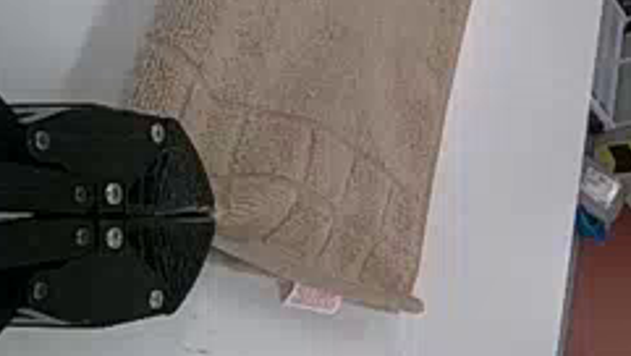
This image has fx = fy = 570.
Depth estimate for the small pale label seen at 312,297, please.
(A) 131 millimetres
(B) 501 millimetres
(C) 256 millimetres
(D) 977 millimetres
C
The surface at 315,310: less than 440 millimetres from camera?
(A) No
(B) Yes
B
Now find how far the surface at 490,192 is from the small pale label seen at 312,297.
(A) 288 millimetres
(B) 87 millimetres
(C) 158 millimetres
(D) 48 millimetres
C
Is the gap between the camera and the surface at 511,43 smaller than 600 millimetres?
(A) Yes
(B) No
A
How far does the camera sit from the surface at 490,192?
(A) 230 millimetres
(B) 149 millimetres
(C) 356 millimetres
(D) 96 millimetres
C
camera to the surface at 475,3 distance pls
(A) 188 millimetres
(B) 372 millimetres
B
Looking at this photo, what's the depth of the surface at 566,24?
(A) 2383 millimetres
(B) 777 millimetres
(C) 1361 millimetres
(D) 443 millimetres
D
